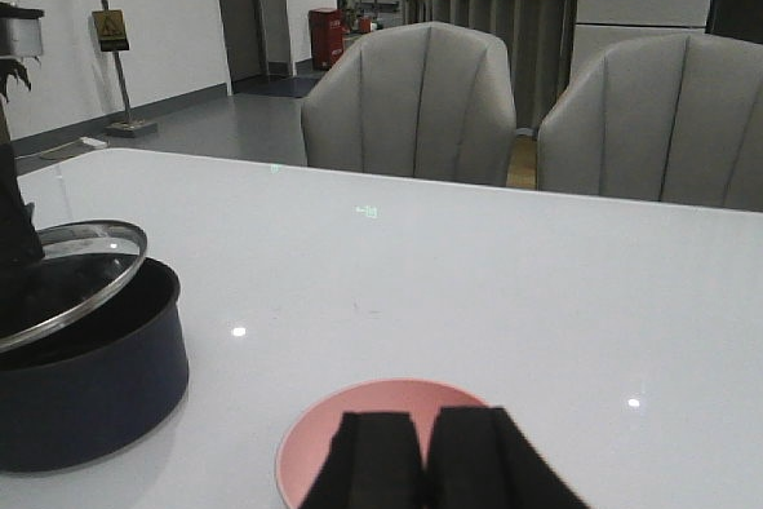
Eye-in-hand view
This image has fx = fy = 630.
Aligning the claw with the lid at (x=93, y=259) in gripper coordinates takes 233 millimeters left and 74 millimeters down.
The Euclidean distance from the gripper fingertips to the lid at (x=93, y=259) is 417 millimeters.
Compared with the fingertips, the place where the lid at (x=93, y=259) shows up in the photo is higher.
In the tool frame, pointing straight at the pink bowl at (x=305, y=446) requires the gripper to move down.
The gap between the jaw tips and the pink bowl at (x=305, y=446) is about 277 millimeters.
